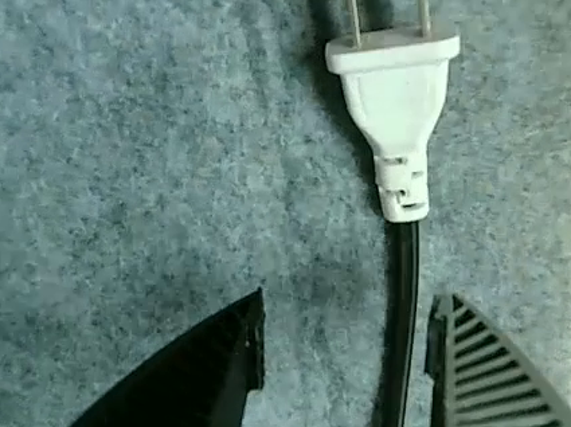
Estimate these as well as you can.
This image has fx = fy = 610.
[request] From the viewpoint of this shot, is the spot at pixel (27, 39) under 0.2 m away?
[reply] yep
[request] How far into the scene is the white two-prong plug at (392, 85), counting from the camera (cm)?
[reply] 11.1
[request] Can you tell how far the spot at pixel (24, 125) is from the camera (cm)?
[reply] 12.2
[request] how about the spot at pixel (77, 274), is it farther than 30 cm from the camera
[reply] nope
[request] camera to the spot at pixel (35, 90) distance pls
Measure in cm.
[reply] 12.0
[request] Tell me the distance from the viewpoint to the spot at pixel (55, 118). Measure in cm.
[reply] 12.2
